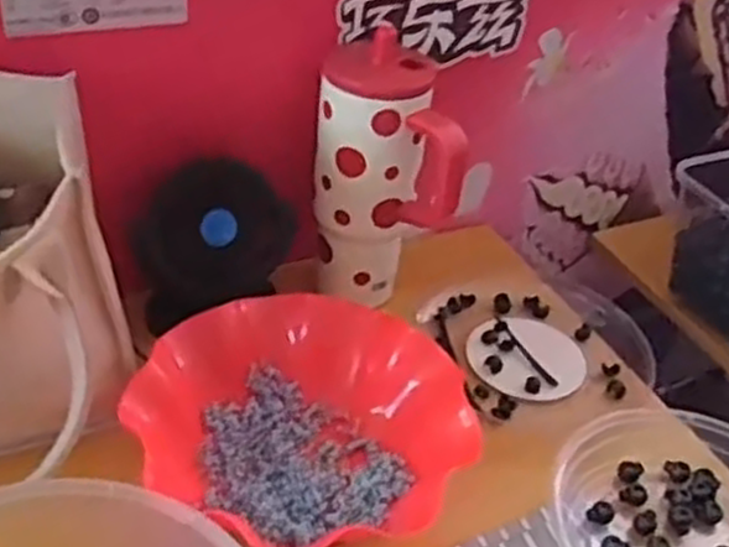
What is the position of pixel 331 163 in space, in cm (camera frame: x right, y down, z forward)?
(-2.7, -8.7, 72.6)

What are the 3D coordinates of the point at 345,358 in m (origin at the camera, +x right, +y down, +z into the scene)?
(-0.014, 0.065, 0.700)

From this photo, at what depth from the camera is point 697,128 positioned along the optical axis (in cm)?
100.1

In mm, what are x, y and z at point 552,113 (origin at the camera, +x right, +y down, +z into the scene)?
(184, -156, 893)

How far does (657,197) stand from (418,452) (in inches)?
20.77

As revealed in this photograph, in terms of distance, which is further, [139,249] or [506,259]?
[506,259]

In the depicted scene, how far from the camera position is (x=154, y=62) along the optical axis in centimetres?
67.0

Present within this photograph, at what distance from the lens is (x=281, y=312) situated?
69.3 centimetres

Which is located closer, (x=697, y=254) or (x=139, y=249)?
(x=139, y=249)

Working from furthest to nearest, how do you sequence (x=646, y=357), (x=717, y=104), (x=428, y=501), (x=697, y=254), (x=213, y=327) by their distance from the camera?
(x=717, y=104)
(x=697, y=254)
(x=646, y=357)
(x=213, y=327)
(x=428, y=501)

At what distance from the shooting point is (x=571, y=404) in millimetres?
729

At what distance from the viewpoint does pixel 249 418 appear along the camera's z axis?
0.667 m

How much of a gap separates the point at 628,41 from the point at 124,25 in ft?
1.593

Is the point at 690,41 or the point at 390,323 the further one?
the point at 690,41

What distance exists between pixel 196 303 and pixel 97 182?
0.450 feet

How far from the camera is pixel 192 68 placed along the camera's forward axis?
684 millimetres

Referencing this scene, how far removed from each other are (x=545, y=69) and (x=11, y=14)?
473mm

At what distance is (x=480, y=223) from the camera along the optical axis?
0.942 metres

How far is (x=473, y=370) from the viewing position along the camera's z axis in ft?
2.452

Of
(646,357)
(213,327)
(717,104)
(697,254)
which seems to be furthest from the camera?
(717,104)

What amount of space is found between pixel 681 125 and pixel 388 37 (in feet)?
1.445

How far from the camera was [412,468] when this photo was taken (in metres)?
0.633

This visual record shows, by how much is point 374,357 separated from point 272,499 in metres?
0.146
